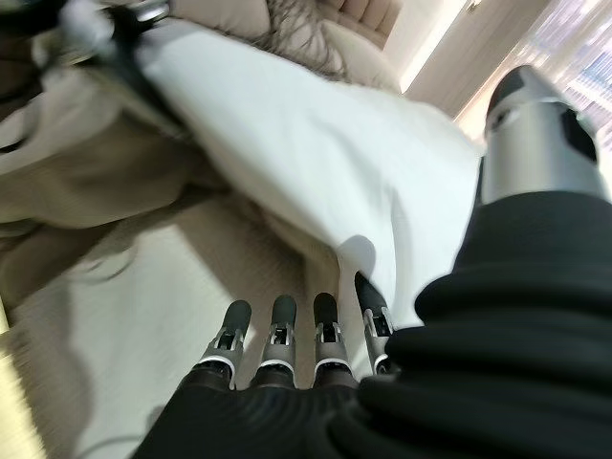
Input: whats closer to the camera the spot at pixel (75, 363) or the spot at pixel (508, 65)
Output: The spot at pixel (75, 363).
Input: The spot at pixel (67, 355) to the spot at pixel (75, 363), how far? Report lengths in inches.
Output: 0.5 inches.
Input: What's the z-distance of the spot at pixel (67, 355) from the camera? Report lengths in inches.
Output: 11.1 inches.
